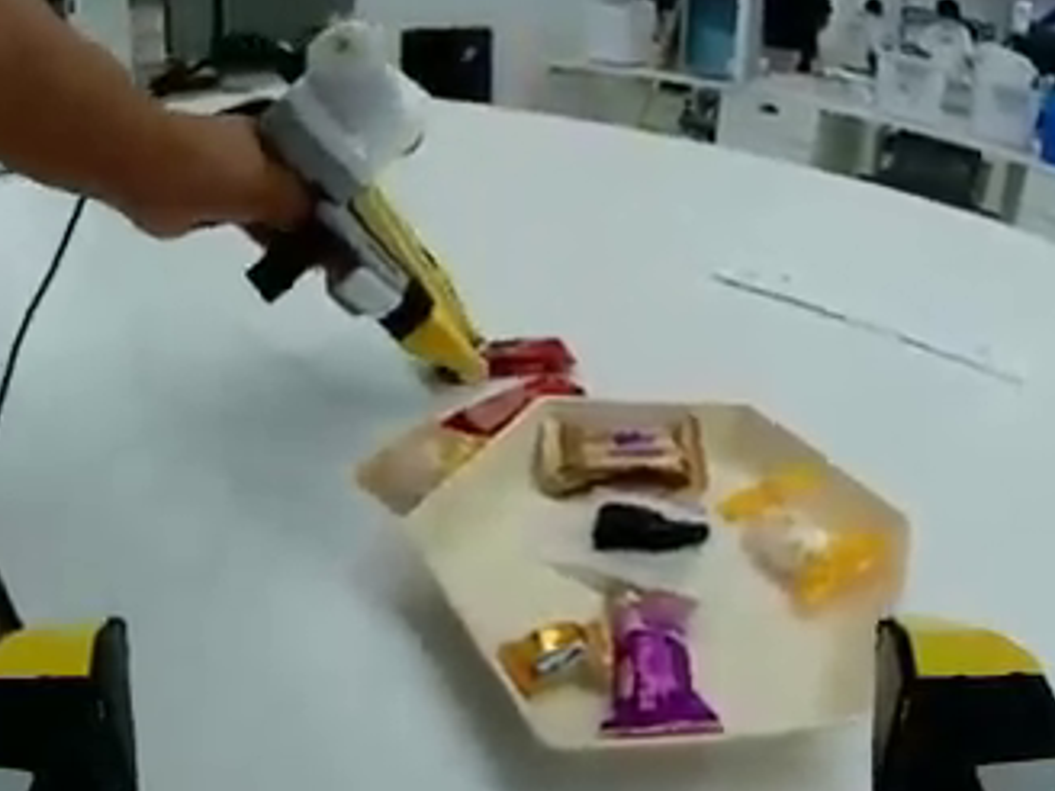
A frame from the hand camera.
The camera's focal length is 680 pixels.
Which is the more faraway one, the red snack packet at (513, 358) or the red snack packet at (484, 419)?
The red snack packet at (513, 358)
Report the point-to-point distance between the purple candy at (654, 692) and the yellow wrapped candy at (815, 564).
10.3 cm
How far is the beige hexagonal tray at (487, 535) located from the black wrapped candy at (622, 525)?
6.0 cm
